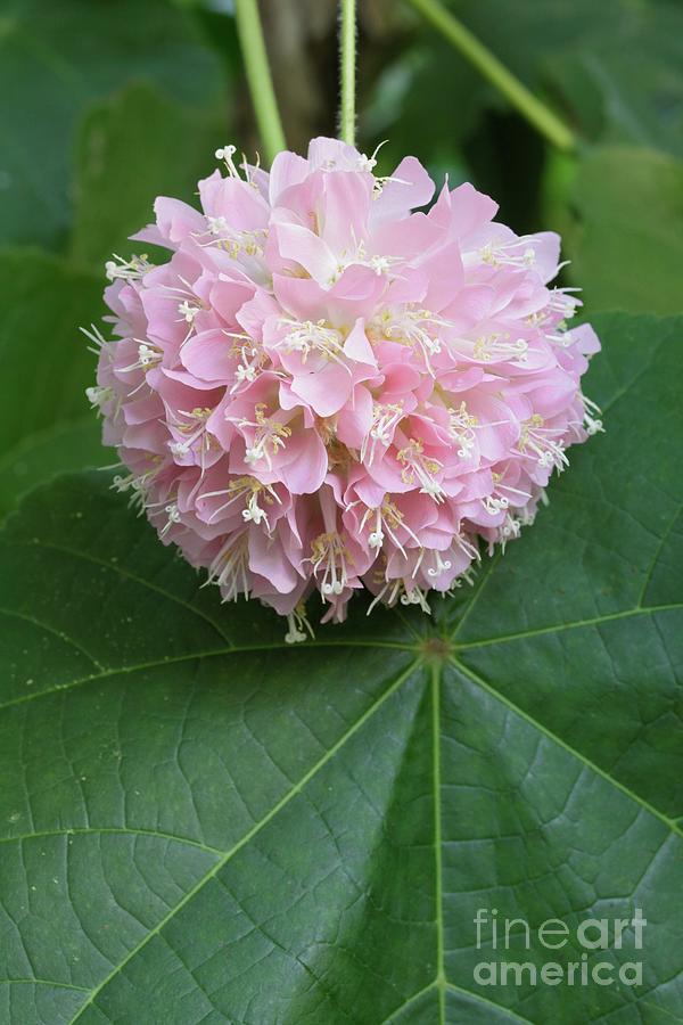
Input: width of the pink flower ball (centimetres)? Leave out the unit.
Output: 11.3
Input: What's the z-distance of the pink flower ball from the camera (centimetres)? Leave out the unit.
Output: 37.6
